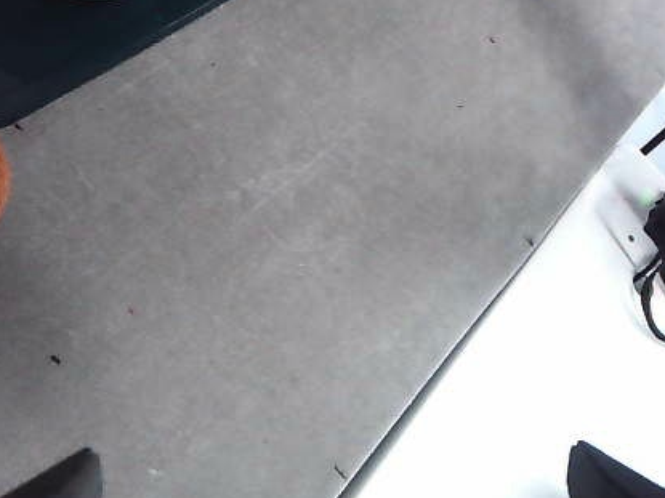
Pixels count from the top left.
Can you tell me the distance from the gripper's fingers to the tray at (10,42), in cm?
34.8cm

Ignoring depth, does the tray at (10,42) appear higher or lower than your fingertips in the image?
higher

